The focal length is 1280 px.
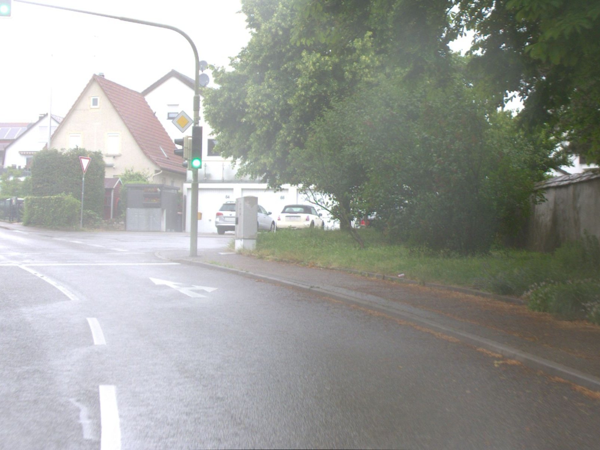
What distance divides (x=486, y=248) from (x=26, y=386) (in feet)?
56.1

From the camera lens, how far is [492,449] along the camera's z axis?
780 centimetres

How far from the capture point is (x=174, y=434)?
27.1 ft

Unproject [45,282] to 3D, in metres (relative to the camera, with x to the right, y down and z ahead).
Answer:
(-4.32, 0.97, 21.78)

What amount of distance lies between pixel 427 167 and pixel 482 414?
56.7ft

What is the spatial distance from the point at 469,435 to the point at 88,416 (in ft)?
8.66

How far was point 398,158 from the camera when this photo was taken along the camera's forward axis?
89.1ft

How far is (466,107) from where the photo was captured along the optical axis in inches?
1047

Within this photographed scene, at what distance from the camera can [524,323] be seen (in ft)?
48.5

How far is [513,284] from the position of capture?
18591 millimetres

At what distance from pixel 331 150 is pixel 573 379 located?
18.6 metres

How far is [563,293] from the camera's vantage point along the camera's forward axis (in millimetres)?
16493

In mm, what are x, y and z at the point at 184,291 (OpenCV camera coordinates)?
(-1770, 1022, 19719)

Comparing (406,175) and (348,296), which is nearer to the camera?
(348,296)

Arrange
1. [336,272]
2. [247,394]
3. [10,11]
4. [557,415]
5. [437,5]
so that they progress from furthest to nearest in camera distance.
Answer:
1. [10,11]
2. [336,272]
3. [437,5]
4. [247,394]
5. [557,415]

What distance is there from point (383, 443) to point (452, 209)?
17523 mm

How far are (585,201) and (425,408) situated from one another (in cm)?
1717

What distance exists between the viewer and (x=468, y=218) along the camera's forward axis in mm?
27059

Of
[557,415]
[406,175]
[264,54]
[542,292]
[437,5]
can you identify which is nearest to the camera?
[557,415]

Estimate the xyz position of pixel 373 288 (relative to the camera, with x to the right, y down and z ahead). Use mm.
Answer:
(1140, 971, 19889)

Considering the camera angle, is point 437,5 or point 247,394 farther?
point 437,5

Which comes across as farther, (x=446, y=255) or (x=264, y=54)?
(x=264, y=54)

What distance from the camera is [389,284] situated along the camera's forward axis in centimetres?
2093
